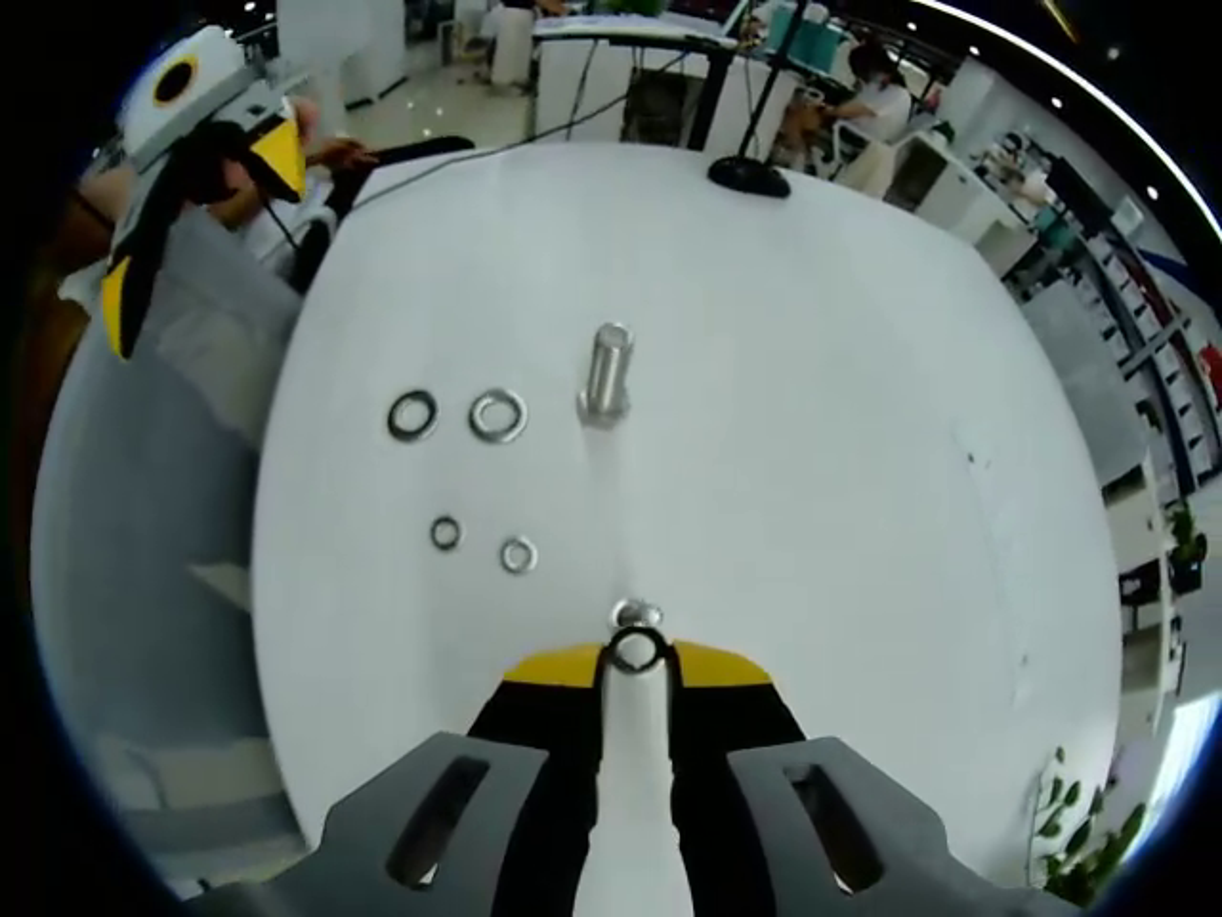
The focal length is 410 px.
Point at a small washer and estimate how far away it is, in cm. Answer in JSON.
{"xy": [499, 396], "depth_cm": 23.5}
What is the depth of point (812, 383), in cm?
27.7
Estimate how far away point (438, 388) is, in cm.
23.2
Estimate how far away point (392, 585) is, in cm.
18.4
